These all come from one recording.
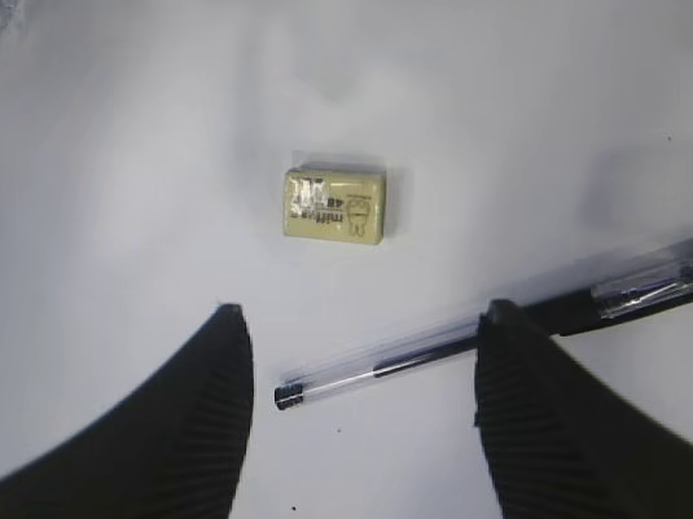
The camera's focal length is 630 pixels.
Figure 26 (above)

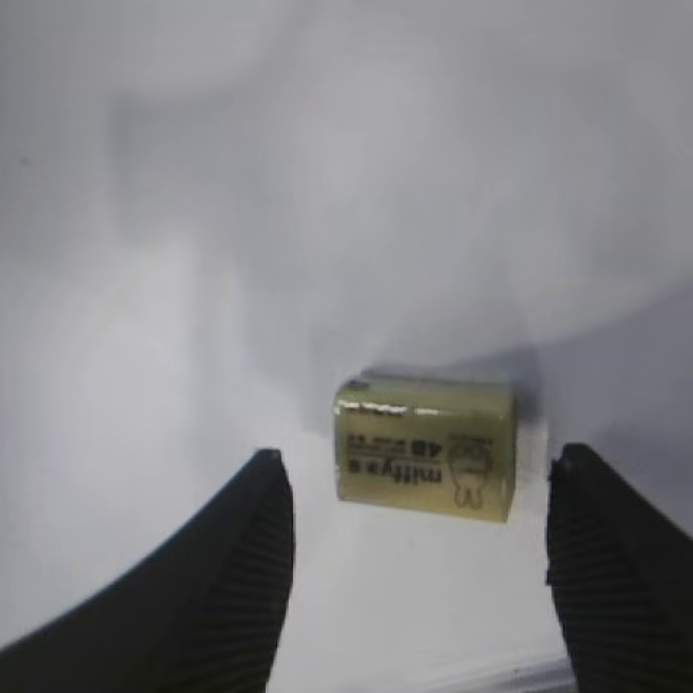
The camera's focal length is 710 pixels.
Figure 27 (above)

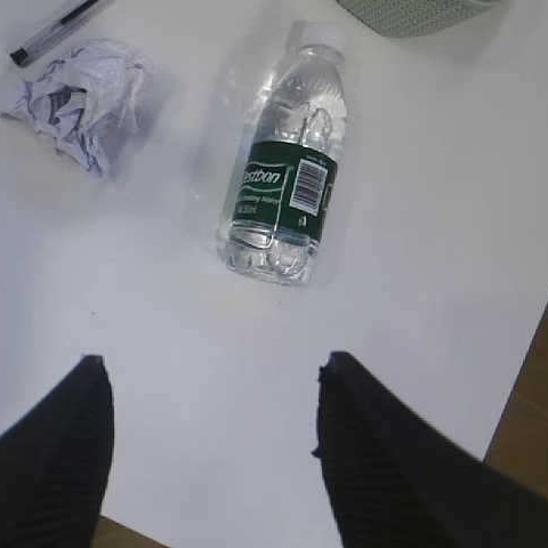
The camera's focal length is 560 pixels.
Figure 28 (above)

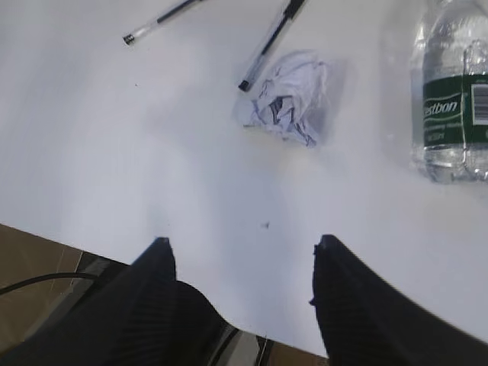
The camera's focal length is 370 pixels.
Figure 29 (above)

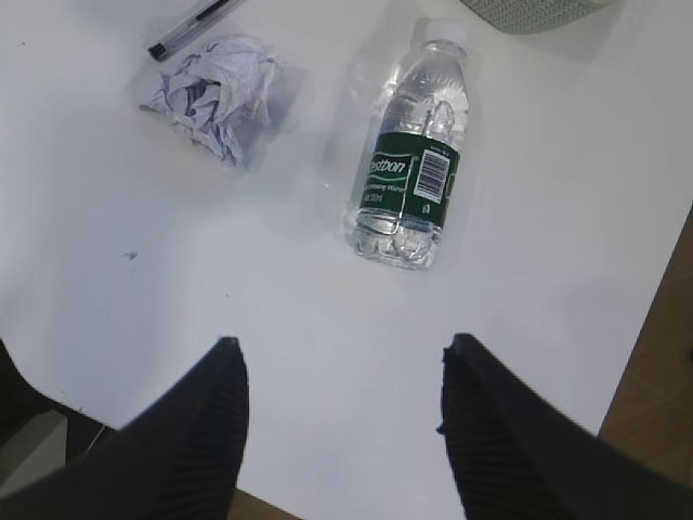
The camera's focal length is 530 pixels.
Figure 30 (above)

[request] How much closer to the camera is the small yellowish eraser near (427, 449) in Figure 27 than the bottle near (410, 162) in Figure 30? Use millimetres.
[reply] 234 mm
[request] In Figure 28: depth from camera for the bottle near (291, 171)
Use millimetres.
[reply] 346 mm
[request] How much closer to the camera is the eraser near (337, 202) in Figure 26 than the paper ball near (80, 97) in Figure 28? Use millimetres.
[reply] 113 mm
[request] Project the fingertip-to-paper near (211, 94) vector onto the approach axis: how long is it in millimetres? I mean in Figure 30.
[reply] 227 mm
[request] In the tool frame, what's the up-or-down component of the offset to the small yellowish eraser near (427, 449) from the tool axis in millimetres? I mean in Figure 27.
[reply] 8 mm up
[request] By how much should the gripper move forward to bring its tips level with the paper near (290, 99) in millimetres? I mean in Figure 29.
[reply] 202 mm
